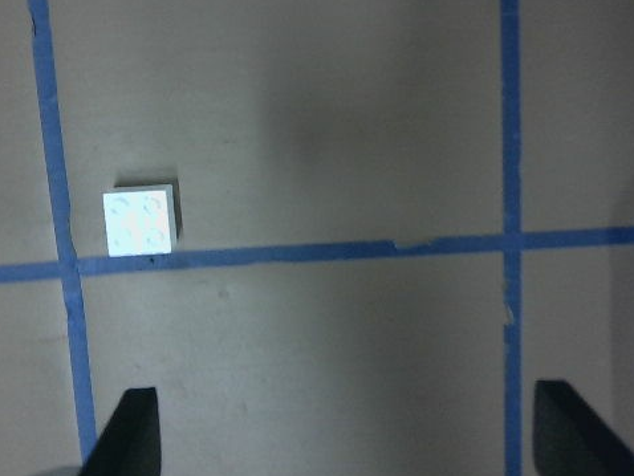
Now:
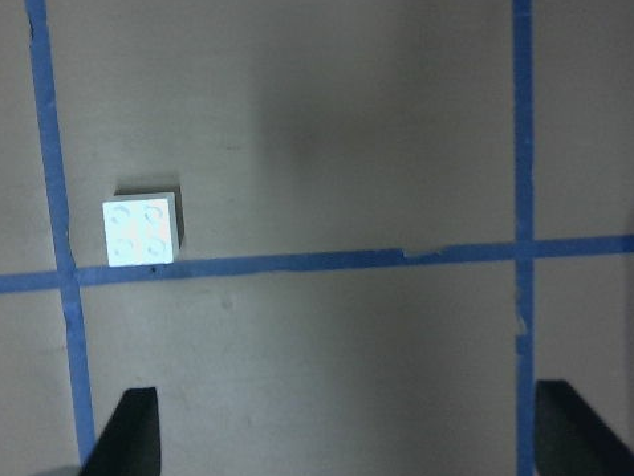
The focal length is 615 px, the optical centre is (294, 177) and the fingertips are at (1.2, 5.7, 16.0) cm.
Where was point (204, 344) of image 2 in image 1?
[202, 332]
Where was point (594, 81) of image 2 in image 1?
[577, 79]
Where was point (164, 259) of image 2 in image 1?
[162, 249]
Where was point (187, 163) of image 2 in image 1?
[185, 156]
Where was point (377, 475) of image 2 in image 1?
[368, 458]
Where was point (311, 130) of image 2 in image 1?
[308, 125]
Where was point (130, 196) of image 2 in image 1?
[130, 188]
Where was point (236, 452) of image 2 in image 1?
[232, 437]
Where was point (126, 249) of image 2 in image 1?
[125, 240]
